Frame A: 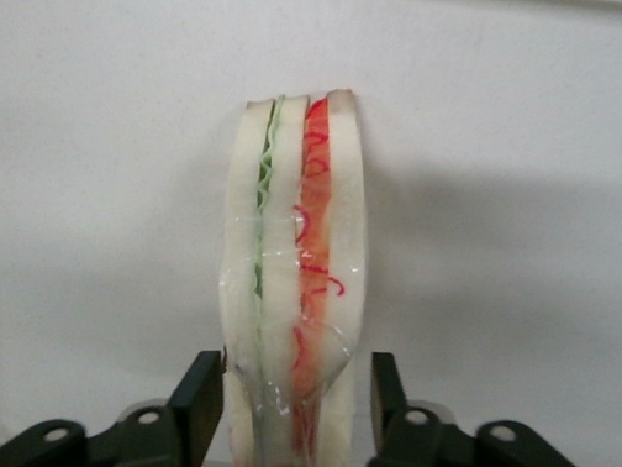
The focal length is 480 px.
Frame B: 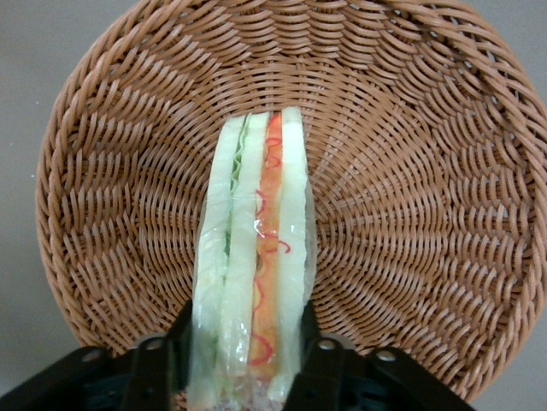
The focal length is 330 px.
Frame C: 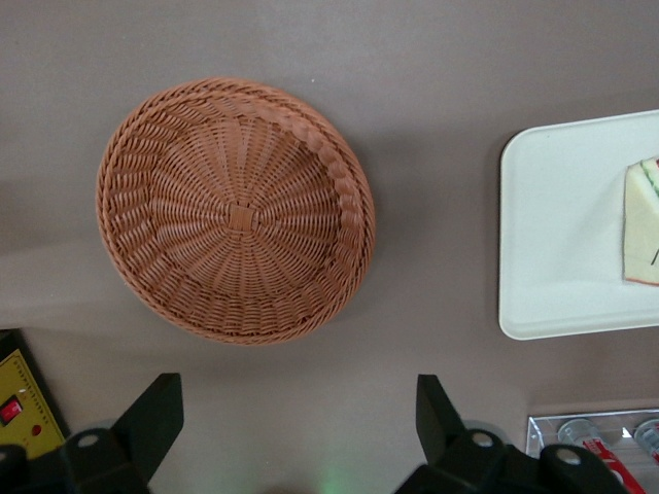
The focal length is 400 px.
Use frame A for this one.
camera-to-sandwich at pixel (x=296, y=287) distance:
14.9 cm.
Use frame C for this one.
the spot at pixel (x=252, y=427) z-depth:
60.2 cm.
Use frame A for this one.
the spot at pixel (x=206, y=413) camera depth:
14.2 cm.
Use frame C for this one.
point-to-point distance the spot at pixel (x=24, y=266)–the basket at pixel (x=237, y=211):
29.7 cm.
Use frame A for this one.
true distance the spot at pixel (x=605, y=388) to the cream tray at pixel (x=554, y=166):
11.6 cm.
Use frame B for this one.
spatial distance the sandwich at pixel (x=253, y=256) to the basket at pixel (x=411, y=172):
12.5 cm.
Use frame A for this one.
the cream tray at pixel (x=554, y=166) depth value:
20.0 cm.
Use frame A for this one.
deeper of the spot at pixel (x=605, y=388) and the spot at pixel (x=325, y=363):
The spot at pixel (x=605, y=388).
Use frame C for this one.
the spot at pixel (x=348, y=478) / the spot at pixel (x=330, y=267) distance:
38.7 cm.
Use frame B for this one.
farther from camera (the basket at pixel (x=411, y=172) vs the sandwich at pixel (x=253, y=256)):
The basket.
